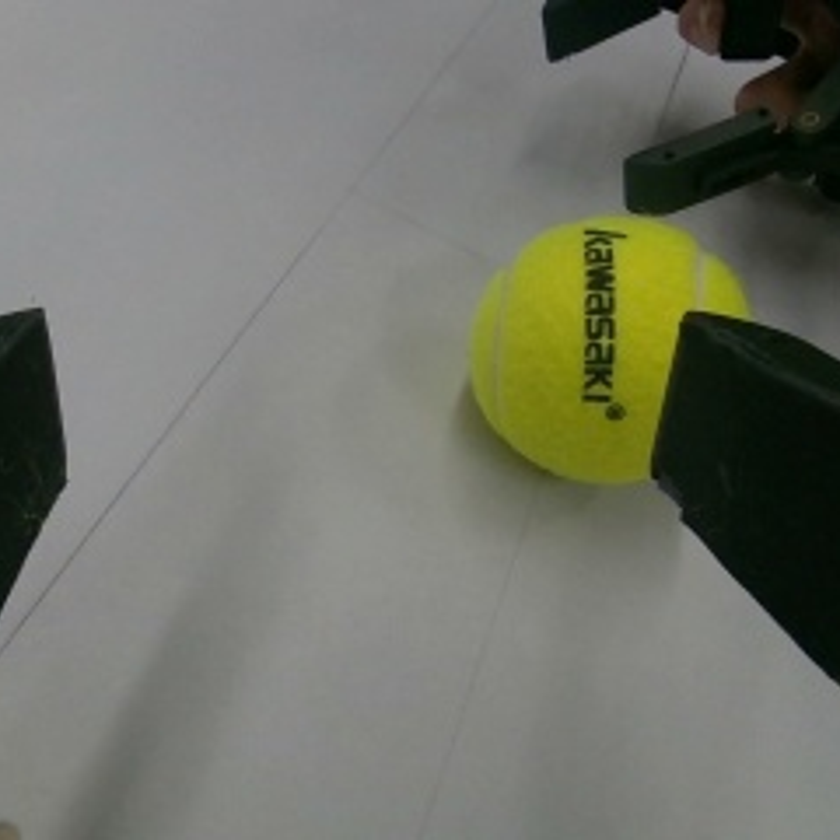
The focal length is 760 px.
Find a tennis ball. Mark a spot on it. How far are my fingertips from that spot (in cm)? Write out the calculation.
Where the fingertips would meet: pixel (344, 387), depth ≈ 10.8 cm
Tennis ball: pixel (586, 302), depth ≈ 16.7 cm
Forward = object depth - fingertip depth = 16.7 - 10.8 = 5.9 cm
Right of the fingertips ≈ 5.6 cm
Down from the fingertips ≈ -2.1 cm
Distance = sqrt(forward^2 + right^2 + down^2) = sqrt(5.9^2 + 5.6^2 + (-2.1)^2) = 8.4 cm
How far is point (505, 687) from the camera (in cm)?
17.4
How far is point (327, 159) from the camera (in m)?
0.268
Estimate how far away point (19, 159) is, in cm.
23.3
